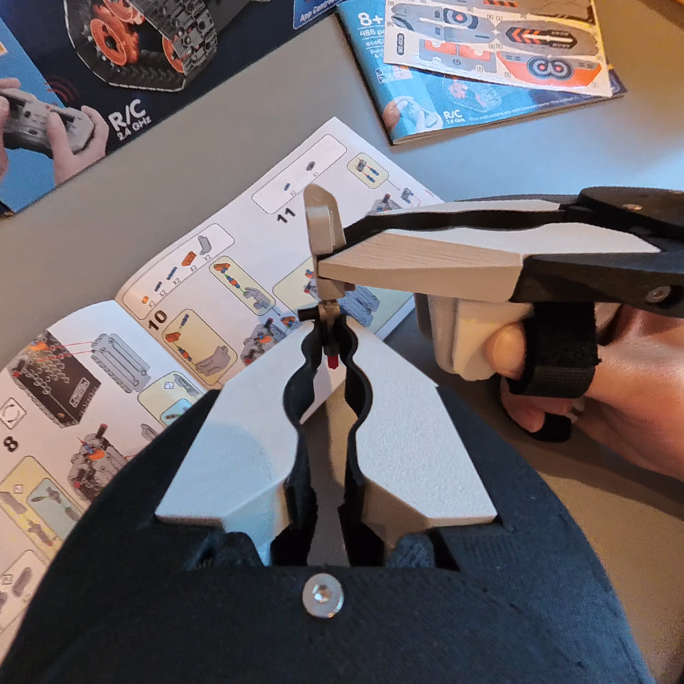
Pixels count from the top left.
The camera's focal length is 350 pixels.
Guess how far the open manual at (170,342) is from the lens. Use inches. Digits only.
7.3

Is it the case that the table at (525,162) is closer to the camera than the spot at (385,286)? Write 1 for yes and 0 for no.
0

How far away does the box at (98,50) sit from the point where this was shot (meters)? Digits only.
0.173

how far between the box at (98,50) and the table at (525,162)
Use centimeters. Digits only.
25.5

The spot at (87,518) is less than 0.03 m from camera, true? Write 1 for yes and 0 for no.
0

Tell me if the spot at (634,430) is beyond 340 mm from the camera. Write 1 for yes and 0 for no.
0

